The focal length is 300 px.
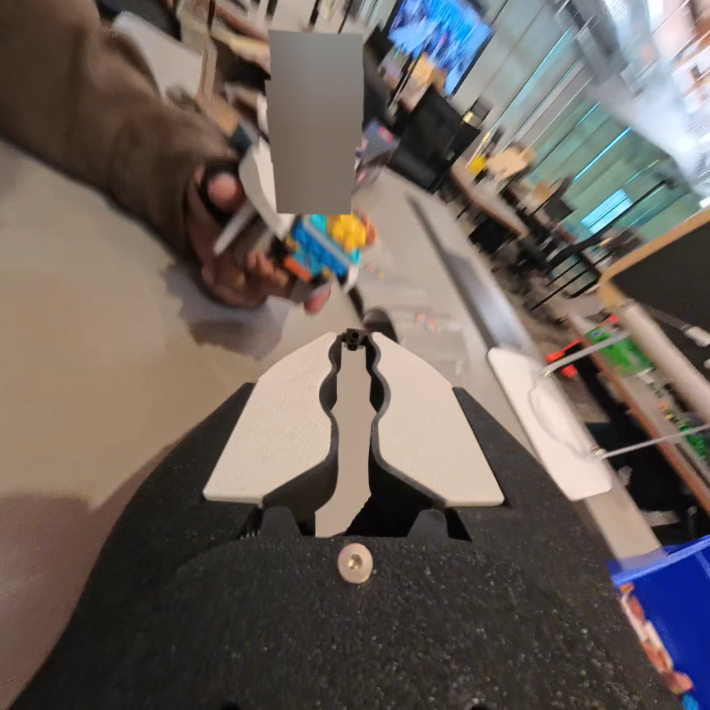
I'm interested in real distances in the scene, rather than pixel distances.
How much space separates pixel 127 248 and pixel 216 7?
5.466 feet

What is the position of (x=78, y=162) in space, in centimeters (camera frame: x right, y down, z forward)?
(-23.1, -16.1, 24.9)

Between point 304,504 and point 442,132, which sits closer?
point 304,504

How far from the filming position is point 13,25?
216 mm

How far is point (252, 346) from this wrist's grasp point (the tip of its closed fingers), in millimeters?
136

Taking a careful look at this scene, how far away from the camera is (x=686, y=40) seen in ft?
12.771

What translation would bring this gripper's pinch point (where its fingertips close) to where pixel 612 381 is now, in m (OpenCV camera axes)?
(1.165, 0.130, 1.205)

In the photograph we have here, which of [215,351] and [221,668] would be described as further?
[215,351]

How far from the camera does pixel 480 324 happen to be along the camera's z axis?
0.525 meters

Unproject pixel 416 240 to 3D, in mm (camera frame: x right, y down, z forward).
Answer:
(121, -228, 591)

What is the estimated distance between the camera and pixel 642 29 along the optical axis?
394.6 centimetres

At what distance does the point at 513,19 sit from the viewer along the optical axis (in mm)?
4704

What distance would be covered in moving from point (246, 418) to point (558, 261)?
14.648ft

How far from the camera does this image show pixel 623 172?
496.1 cm

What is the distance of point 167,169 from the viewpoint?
236mm

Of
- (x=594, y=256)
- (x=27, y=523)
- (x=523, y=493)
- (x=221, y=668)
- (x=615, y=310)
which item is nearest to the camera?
(x=221, y=668)

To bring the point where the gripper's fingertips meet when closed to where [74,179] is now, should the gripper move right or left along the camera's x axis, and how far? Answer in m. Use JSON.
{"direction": "left", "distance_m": 0.240}

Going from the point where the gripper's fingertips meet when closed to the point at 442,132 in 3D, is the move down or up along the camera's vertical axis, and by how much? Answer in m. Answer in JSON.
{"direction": "up", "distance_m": 1.461}

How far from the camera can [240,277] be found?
0.221 m

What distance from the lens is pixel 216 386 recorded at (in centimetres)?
21.4

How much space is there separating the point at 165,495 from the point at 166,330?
0.189 m

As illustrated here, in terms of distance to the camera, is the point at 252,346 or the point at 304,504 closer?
the point at 304,504

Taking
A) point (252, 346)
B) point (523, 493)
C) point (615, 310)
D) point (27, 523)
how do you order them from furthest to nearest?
point (615, 310), point (252, 346), point (27, 523), point (523, 493)

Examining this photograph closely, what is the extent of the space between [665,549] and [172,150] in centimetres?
58.6

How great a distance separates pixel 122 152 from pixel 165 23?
2.218 m

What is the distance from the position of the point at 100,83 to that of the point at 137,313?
192mm

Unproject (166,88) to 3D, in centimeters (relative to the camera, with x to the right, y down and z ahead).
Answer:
(-25.8, -36.5, 40.7)
